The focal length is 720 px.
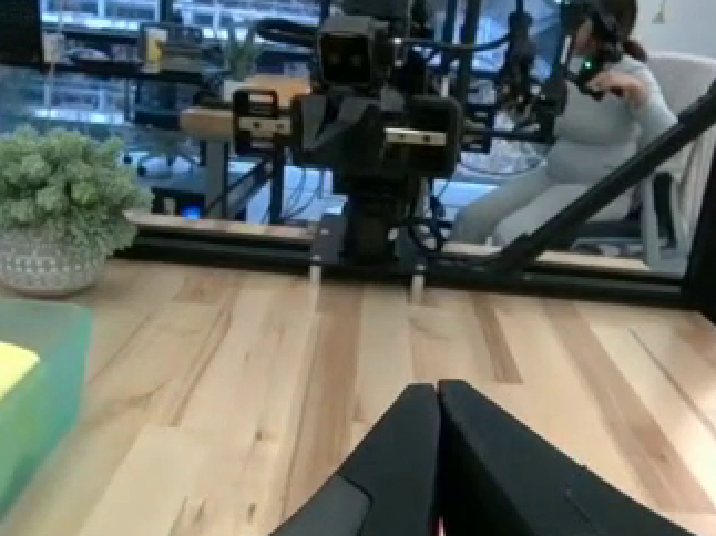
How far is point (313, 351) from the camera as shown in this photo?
0.56 meters

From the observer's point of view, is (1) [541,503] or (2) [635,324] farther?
(2) [635,324]

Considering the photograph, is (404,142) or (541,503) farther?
(404,142)

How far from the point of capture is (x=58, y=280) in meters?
0.62

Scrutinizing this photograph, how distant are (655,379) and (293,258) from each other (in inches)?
14.31

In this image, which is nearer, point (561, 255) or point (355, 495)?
point (355, 495)

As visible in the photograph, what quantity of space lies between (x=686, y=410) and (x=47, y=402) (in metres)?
0.44

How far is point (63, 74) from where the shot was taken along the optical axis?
3.33 metres

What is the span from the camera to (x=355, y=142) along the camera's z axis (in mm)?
564

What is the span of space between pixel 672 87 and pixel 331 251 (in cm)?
159.0

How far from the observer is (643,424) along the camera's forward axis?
504mm

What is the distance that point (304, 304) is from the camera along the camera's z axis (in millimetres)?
654

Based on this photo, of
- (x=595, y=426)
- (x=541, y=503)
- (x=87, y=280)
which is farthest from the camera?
(x=87, y=280)

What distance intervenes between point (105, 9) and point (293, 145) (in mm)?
3281

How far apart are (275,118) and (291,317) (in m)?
0.17

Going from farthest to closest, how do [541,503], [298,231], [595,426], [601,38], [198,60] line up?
[198,60], [601,38], [298,231], [595,426], [541,503]

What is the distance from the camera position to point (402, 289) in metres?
0.72

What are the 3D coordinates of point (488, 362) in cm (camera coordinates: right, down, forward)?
(10.6, 7.6, 57.7)

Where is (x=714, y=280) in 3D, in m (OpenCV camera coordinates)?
(0.373, 0.013, 0.744)

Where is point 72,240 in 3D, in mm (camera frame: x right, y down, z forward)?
(-246, -23, 619)

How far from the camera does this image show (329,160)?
55.8cm

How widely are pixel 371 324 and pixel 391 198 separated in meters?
0.15

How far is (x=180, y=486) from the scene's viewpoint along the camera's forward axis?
38.5 cm
